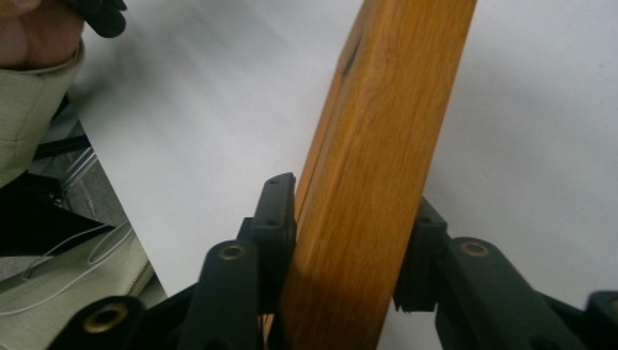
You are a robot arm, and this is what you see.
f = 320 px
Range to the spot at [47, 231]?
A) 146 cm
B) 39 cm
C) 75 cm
B
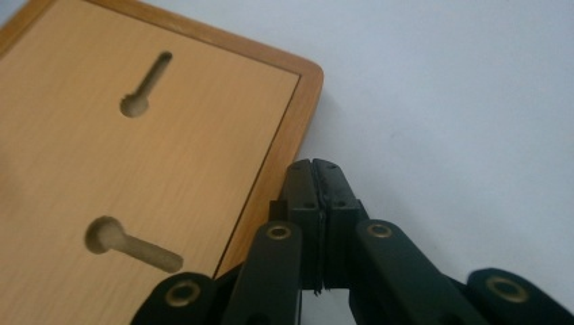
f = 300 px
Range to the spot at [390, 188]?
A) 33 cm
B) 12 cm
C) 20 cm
B
